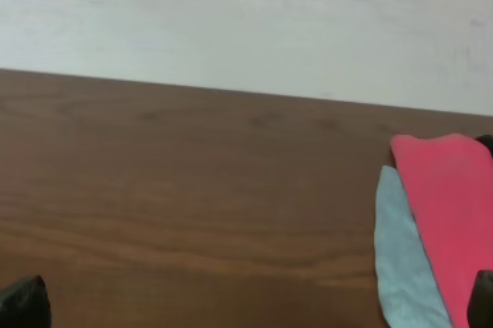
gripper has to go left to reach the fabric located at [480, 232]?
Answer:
no
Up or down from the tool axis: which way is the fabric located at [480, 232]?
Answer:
down
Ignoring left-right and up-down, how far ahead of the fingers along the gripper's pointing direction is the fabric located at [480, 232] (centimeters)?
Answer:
23.3
